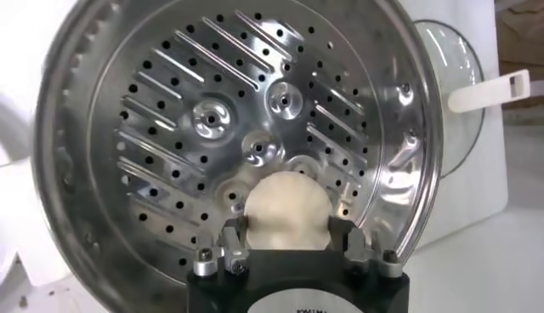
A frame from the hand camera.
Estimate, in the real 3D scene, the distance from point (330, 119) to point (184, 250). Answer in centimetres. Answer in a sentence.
The distance separating point (330, 119) and point (184, 250) is roughly 18.9 cm.
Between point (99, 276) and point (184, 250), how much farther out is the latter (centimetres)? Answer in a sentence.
The depth gap between point (99, 276) and the farther point (184, 250) is 8.2 cm.
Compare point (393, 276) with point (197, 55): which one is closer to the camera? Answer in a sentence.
Checking point (393, 276) against point (197, 55), the one with less depth is point (393, 276).
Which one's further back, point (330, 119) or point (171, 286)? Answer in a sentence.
Between point (330, 119) and point (171, 286), the more distant from the lens is point (330, 119).
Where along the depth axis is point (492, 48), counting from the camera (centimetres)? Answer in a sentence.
Along the camera's viewing axis, point (492, 48) is 55.1 cm out.
